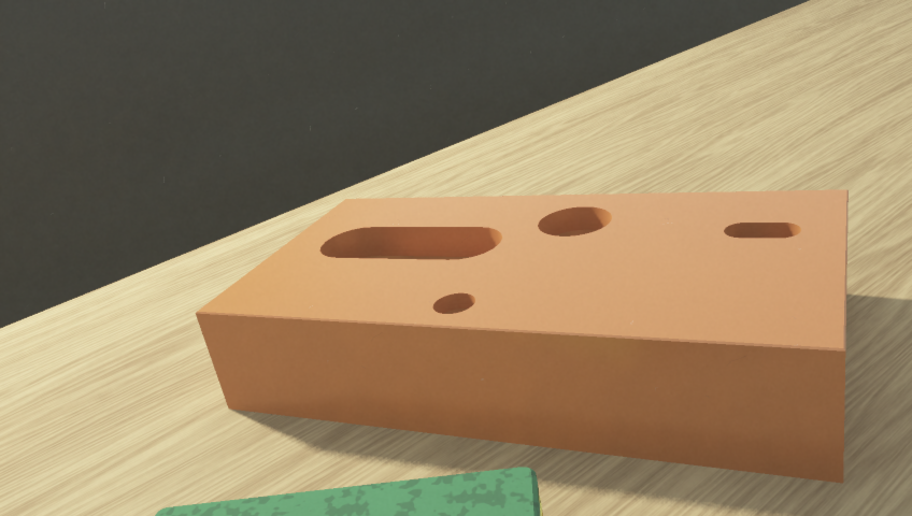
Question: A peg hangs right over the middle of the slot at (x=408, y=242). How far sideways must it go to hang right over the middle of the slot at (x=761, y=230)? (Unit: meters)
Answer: 0.127

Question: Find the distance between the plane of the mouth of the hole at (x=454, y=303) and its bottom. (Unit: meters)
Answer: 0.006

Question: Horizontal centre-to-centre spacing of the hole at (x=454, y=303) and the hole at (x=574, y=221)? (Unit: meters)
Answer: 0.068

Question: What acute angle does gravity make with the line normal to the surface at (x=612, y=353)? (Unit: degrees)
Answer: 90

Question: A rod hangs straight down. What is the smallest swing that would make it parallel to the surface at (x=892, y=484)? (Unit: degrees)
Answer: 90

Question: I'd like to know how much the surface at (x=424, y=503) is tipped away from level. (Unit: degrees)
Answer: 0

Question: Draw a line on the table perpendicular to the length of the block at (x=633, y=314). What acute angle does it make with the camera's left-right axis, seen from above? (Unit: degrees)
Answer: 62

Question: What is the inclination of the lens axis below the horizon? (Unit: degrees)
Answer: 24

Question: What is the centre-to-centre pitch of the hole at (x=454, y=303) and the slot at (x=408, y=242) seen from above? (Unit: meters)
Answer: 0.060

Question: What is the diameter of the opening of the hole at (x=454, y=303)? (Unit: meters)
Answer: 0.014

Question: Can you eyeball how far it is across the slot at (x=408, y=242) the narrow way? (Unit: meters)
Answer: 0.029

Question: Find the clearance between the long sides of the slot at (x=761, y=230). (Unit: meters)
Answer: 0.013

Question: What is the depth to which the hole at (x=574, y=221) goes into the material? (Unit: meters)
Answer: 0.010

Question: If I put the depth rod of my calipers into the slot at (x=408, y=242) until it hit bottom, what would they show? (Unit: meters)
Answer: 0.013

